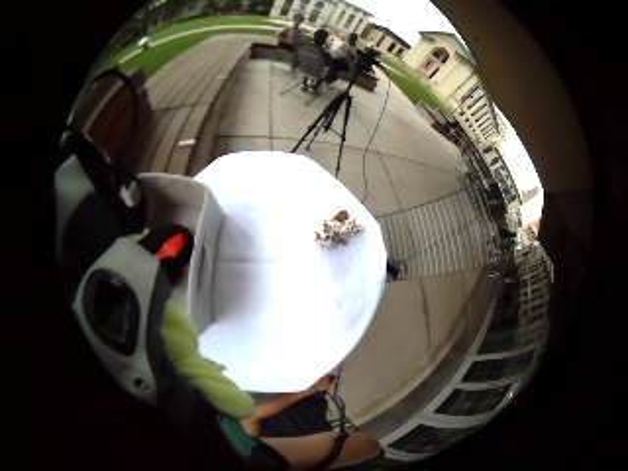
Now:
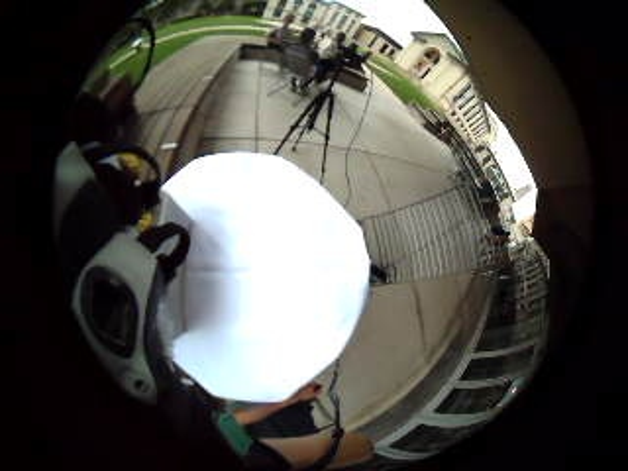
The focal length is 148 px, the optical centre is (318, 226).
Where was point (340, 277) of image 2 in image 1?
[359, 270]
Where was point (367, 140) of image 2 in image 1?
[379, 139]
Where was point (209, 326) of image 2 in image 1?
[237, 317]
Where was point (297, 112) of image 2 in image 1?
[311, 112]
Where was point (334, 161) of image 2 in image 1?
[350, 161]
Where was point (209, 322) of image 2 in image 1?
[237, 313]
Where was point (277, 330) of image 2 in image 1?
[302, 319]
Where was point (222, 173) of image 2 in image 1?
[250, 170]
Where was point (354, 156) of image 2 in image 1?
[366, 155]
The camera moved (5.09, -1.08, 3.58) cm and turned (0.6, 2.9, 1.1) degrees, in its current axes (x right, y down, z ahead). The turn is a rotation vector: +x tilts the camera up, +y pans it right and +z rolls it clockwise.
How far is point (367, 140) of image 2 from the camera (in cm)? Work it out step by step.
In image 1: (379, 139)
Lens distortion: too large to triangulate
Estimated depth: about 198.8 cm
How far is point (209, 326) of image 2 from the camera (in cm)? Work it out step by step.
In image 1: (237, 317)
Lens distortion: too large to triangulate
Estimated depth: about 28.4 cm
